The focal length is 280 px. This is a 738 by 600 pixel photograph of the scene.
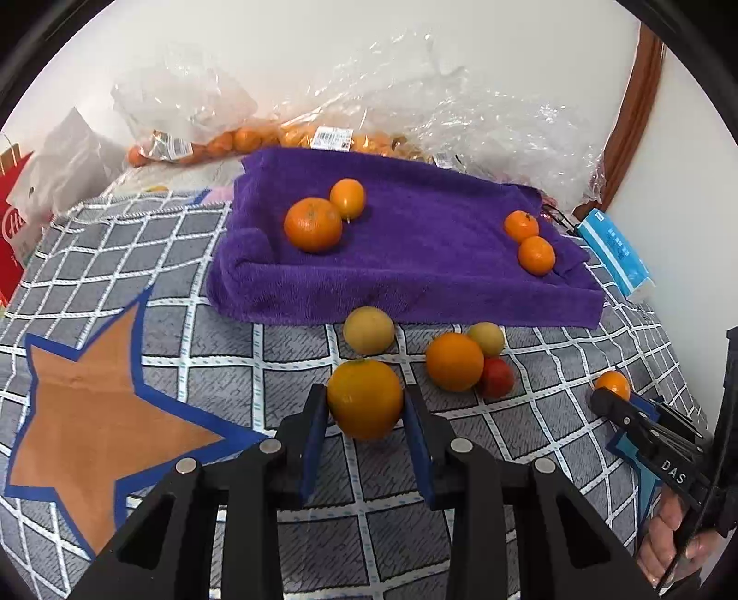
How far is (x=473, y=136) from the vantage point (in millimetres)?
319

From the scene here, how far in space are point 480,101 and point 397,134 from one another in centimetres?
13.8

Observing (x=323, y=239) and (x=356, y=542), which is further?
(x=323, y=239)

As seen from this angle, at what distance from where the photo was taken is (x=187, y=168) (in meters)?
0.27

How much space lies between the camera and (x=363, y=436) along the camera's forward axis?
0.11 metres

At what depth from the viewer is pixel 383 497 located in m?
0.11

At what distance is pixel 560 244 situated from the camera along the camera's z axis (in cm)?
26.3

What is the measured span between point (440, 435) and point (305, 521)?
0.07m

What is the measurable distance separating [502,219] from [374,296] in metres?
0.25

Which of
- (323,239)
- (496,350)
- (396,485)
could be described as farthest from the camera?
(323,239)

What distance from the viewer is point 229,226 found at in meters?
0.15

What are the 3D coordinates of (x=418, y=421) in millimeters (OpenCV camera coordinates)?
(19, 34, 92)

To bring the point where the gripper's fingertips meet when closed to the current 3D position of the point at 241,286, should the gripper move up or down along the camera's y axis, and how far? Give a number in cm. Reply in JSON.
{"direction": "up", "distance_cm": 5.2}

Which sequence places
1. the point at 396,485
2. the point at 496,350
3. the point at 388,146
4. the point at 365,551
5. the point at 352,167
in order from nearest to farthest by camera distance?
the point at 365,551
the point at 396,485
the point at 496,350
the point at 352,167
the point at 388,146

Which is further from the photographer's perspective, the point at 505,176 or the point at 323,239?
the point at 505,176

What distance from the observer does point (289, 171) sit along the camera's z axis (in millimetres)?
246

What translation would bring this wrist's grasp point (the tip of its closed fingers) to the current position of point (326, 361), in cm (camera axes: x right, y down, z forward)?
(-2.0, -1.3, 1.8)

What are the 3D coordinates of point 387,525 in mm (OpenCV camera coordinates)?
(10, 88, 99)

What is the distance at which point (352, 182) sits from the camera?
224 mm

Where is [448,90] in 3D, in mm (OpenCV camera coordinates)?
(133, -363, 323)

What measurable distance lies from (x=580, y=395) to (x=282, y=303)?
0.22m

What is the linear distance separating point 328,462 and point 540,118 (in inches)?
16.00

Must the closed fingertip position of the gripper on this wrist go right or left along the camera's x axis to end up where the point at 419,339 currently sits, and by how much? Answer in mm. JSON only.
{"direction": "right", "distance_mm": 34}

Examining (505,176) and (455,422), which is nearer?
(455,422)

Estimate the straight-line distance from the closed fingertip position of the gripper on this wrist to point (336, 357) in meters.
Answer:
0.03

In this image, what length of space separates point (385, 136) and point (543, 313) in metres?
0.33

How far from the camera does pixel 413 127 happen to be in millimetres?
347
